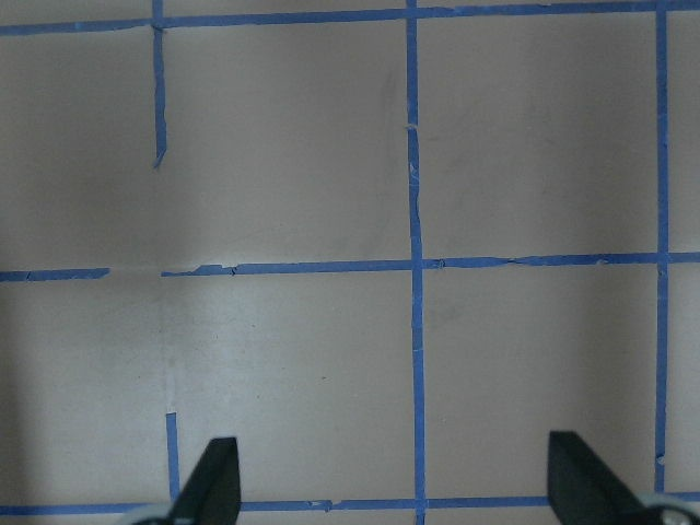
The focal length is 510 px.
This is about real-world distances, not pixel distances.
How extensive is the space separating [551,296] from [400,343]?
0.15 m

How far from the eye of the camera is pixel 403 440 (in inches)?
19.88

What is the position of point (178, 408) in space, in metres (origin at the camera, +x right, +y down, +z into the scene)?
(-0.173, 0.146, 0.507)

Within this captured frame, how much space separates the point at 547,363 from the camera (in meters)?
0.50

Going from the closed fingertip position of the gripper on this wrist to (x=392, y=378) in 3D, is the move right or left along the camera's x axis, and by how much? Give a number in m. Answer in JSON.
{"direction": "right", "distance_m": 0.028}

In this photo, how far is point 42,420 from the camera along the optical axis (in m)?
0.51

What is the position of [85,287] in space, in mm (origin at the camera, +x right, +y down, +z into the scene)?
(-263, 24, 502)

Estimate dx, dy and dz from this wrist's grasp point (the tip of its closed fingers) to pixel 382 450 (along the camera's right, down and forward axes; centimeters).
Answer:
(1.8, 12.9, 34.6)

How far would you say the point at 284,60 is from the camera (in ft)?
1.59

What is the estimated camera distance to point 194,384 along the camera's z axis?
506mm

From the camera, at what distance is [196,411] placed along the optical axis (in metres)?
0.51

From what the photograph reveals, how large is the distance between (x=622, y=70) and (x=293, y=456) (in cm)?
49.2

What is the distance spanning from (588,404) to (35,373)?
0.55 m

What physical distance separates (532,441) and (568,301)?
0.14m

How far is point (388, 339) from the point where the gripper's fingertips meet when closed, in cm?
34.1

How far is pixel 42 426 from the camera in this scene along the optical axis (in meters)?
0.51

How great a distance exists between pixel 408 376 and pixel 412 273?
102mm

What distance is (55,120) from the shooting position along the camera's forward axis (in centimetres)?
49.3

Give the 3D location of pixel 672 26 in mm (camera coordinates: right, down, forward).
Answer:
(303, -224, 478)

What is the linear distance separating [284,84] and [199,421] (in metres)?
0.34

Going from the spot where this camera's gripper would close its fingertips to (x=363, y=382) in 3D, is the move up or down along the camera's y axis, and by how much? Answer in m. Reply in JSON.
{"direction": "down", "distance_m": 0.061}

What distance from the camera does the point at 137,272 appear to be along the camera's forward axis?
500 mm
